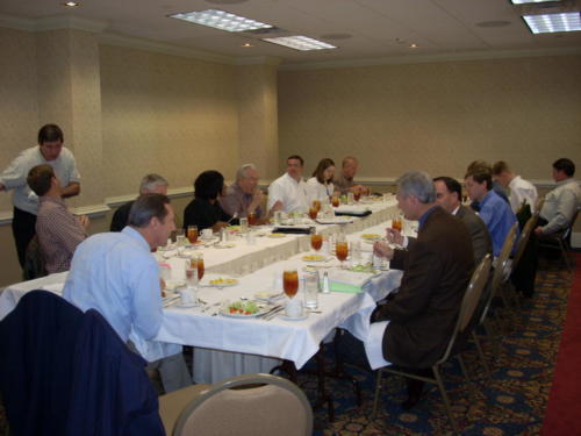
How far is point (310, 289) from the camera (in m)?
3.094
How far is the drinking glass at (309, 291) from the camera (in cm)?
312.9
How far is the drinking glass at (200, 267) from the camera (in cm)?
349.4
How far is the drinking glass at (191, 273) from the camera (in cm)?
344.5
